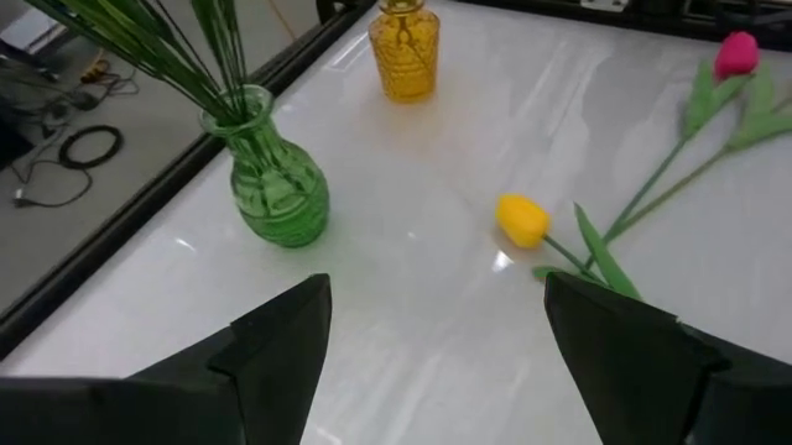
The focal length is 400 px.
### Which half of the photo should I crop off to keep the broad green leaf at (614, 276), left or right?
left

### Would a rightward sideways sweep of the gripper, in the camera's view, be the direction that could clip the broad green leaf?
yes

